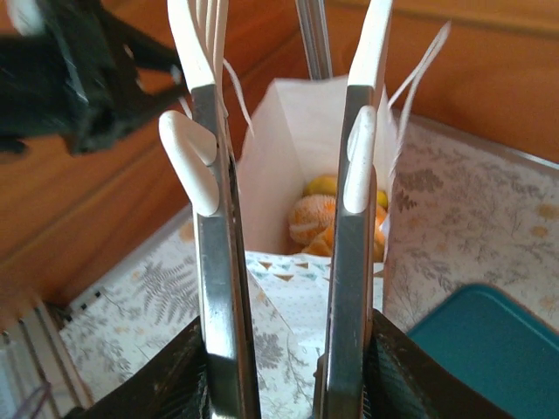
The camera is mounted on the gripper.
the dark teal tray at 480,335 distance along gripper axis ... 0.23 m
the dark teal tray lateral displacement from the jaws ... 0.24 m right
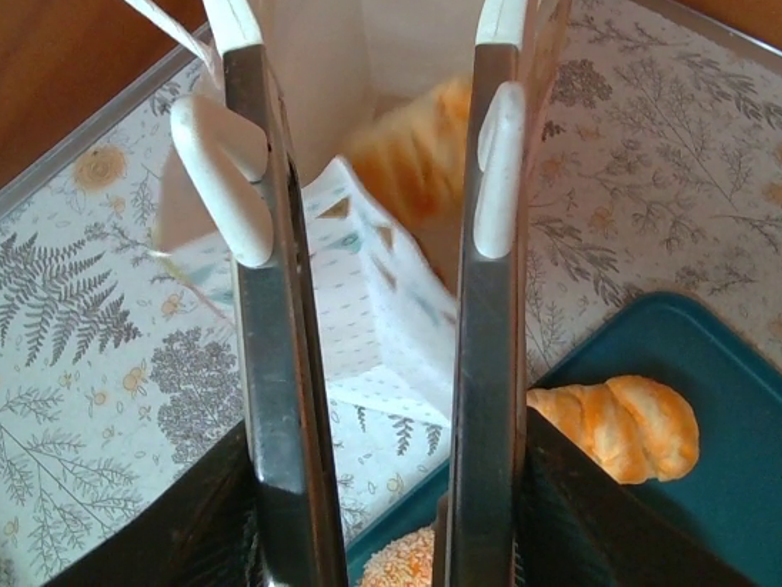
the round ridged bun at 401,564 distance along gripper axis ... 0.12 m
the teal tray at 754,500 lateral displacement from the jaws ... 0.22 m right
